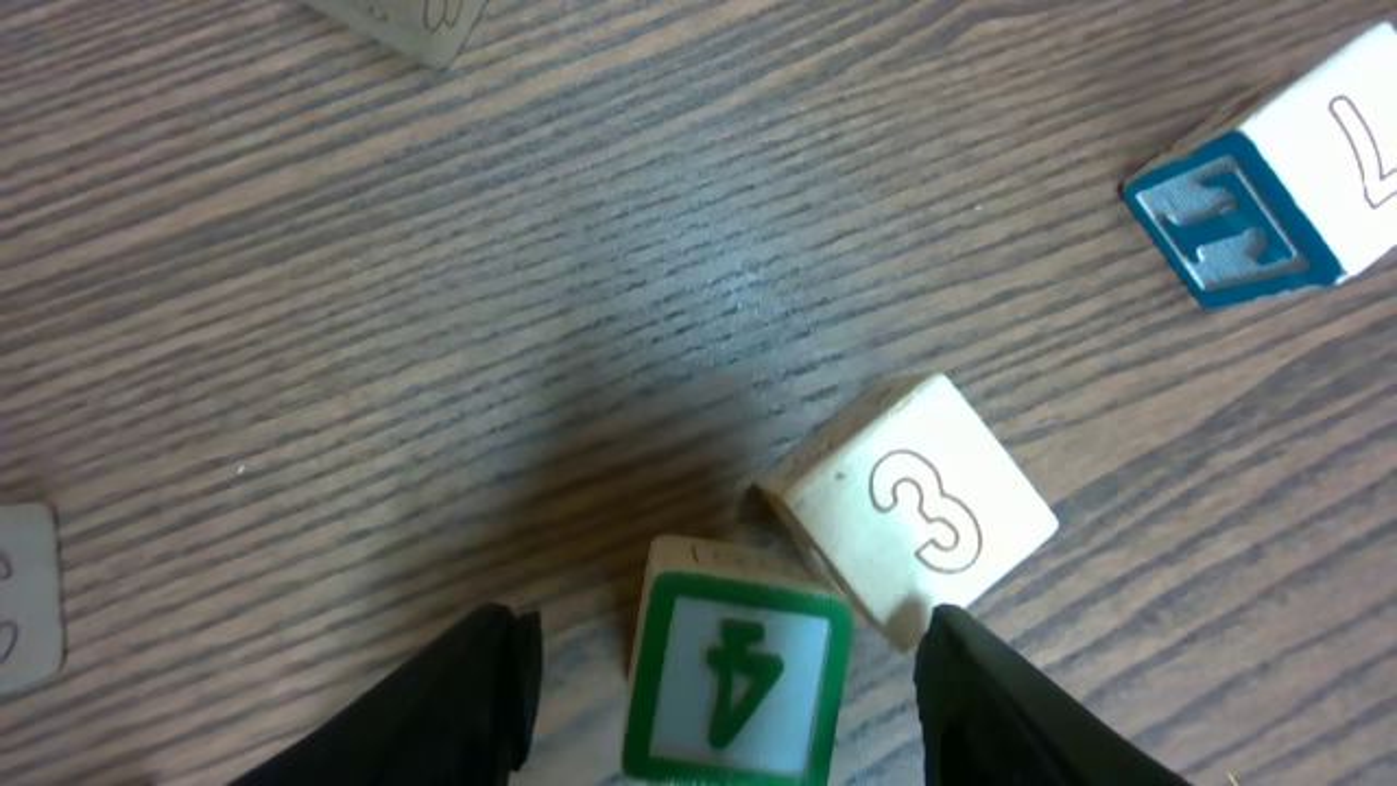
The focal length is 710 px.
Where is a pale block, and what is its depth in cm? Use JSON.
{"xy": [904, 498], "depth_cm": 10.2}
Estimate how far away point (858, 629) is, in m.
0.130
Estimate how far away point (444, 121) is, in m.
0.130
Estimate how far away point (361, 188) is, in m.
0.129
